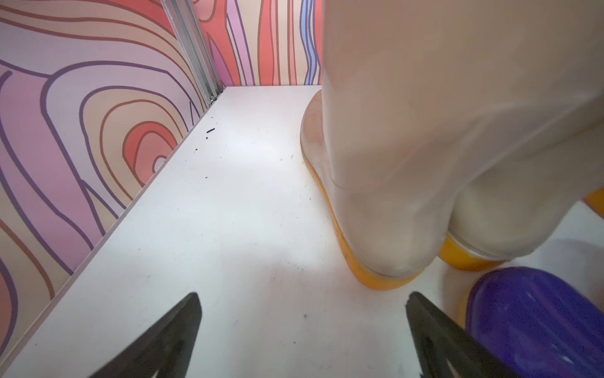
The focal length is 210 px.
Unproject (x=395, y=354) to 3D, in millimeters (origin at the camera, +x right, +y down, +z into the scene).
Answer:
(62, 105, 140)

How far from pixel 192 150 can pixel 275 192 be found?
150mm

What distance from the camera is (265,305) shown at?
16.5 cm

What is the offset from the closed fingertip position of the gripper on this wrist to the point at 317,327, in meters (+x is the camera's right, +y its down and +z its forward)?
(0.011, 0.046, 0.058)

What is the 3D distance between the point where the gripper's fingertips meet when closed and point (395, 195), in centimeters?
6.3

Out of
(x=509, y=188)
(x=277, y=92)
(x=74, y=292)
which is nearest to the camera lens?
(x=509, y=188)

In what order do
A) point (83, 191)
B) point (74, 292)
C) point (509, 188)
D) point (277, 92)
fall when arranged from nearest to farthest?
point (509, 188)
point (74, 292)
point (83, 191)
point (277, 92)

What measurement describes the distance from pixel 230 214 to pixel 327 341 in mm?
140

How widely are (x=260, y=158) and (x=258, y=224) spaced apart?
0.308ft

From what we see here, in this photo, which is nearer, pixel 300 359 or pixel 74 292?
pixel 300 359

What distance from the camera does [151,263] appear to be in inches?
7.73

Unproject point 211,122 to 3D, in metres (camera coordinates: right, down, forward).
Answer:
(-0.147, -0.096, 0.340)

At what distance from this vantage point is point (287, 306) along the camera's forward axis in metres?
0.163

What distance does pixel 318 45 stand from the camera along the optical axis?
1.232 feet

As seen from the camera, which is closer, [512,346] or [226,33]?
[512,346]

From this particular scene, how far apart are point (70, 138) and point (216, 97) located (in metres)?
0.240

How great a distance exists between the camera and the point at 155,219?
228mm

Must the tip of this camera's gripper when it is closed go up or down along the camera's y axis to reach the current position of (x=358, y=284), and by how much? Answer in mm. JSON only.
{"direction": "down", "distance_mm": 23}

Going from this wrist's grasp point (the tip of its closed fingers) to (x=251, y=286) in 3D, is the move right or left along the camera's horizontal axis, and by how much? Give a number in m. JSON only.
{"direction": "left", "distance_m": 0.042}

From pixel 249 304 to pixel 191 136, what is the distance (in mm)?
254

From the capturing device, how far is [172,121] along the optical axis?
375mm

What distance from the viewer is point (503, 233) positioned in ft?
0.425

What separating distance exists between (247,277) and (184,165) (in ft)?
0.580

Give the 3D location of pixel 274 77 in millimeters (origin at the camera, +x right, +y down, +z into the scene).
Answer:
(-57, -205, 426)

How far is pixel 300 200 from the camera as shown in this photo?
0.225 m

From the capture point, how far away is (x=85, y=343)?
16.0 centimetres

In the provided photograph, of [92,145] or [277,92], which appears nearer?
[92,145]
